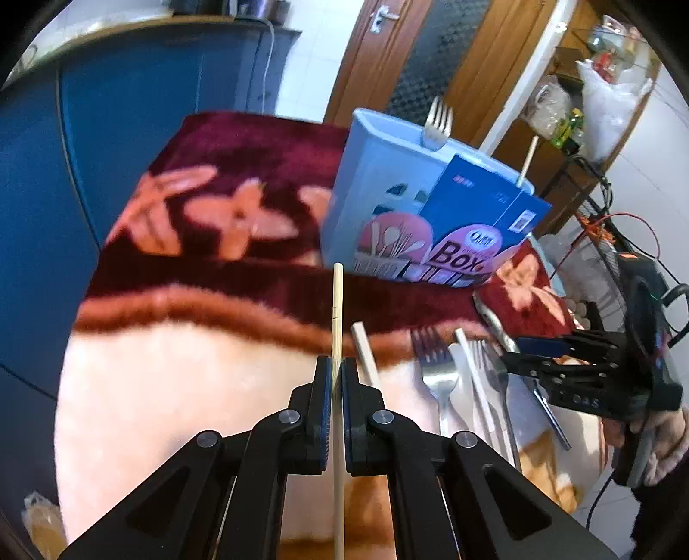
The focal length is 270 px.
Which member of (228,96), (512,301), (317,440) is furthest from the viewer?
(228,96)

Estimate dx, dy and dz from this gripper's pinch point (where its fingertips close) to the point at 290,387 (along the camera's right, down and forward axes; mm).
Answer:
(-28, 19, 15)

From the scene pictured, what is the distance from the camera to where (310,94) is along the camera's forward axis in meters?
1.148

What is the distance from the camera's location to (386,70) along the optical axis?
96.6 centimetres

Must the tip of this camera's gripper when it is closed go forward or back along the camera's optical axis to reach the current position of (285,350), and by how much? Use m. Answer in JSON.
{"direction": "forward", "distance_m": 0.027}

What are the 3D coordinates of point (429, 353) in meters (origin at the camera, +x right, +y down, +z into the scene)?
(0.063, 0.041, 0.175)

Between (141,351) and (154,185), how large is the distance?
17.4 cm

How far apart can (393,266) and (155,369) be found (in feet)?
0.606

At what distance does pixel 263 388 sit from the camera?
0.462ft

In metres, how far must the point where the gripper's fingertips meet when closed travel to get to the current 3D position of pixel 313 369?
0.031

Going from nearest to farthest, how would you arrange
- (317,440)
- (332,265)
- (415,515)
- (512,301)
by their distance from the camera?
(415,515)
(317,440)
(332,265)
(512,301)

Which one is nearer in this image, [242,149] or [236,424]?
[236,424]

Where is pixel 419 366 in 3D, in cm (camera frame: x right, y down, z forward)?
(5.6, 5.1, 17.7)

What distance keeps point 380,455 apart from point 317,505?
83mm

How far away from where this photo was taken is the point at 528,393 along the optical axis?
0.191 m

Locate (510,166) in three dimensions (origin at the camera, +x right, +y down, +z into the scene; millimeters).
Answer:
(783, -585, 924)

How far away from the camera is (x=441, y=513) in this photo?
0.040 m

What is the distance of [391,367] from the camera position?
171 mm

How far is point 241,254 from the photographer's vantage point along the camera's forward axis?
213 mm

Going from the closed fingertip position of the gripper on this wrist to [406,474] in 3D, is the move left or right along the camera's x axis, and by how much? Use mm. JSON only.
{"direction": "right", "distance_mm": 17}

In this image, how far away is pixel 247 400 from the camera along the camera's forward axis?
13.4 cm

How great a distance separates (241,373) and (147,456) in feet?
0.260

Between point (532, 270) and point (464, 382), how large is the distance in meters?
0.285

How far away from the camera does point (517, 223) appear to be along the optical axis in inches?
6.90

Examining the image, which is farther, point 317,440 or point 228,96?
point 228,96

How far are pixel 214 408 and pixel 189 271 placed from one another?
9.7 cm

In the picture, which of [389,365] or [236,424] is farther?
[389,365]
